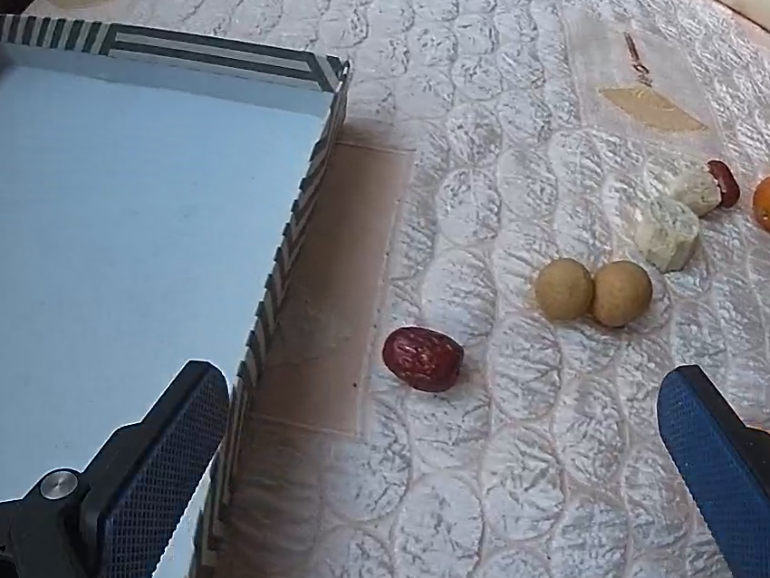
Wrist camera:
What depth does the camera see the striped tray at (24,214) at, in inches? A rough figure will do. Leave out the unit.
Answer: 8
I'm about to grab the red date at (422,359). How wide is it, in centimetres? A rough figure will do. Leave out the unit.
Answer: 3
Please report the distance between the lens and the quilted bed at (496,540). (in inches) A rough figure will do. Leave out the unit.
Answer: 7
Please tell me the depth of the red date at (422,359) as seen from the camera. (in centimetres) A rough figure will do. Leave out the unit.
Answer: 18
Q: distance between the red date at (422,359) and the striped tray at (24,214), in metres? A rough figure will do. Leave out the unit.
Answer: 0.19
